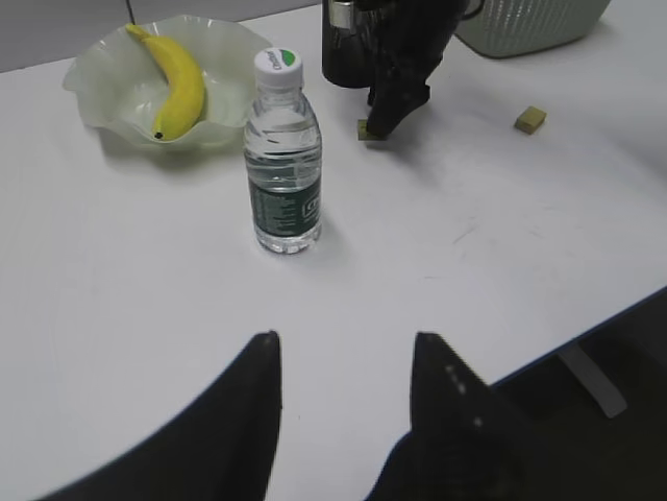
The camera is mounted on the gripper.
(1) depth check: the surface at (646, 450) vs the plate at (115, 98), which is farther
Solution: The surface at (646, 450)
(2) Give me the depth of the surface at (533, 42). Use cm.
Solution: Roughly 64.1 cm
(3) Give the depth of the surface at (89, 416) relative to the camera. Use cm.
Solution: Roughly 34.8 cm
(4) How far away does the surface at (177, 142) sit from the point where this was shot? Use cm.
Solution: Roughly 47.6 cm
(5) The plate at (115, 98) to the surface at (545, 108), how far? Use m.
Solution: Roughly 0.479 m
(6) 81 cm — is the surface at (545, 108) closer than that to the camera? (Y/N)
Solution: Y
